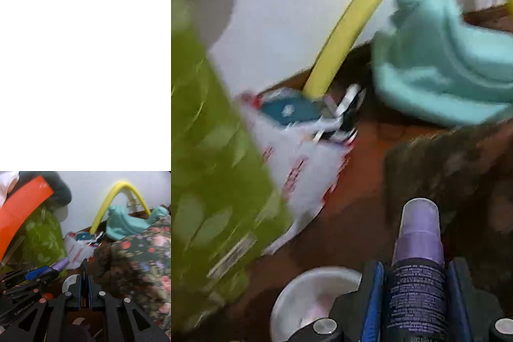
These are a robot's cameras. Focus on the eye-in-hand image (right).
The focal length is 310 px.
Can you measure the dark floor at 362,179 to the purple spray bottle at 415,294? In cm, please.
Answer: 64.1
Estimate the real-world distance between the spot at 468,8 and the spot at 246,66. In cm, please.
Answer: 81.7
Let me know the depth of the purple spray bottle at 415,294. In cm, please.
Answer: 9.9
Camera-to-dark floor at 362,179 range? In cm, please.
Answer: 73.9
